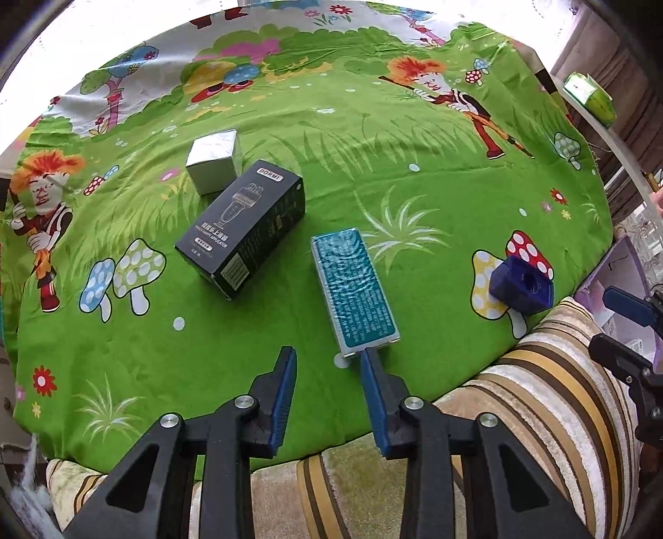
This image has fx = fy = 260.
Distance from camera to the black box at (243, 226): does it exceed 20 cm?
no
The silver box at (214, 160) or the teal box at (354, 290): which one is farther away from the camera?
the silver box
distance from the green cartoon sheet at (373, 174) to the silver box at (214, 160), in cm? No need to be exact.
13 cm
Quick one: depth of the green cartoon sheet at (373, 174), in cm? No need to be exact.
20 cm
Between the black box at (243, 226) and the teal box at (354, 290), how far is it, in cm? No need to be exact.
7 cm
